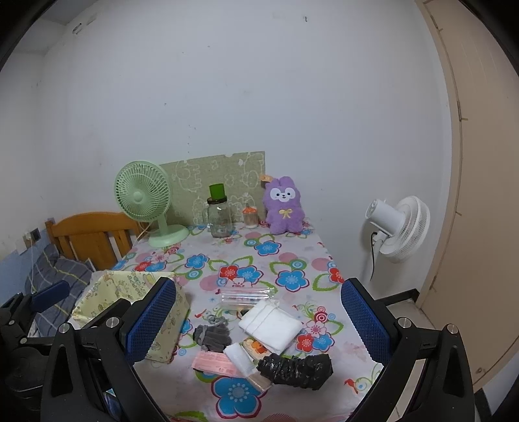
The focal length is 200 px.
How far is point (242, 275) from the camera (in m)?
0.500
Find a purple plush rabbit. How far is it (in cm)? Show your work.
Location: (284, 205)
Endpoints: (265, 208), (300, 203)
Span in pixels = √((300 − 265)² + (208 − 203)²) = 35 px
Real span ≈ 13.0 cm
Depth = focal length × real span / span in pixels = 200 × 13.0 / 35 = 74.3 cm
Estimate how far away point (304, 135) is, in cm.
71.4
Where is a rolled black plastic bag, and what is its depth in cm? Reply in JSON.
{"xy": [297, 370], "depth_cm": 21.8}
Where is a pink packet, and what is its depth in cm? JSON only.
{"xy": [214, 362], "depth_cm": 26.0}
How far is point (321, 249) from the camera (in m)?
0.582
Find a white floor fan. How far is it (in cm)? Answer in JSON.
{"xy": [401, 227], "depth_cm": 63.3}
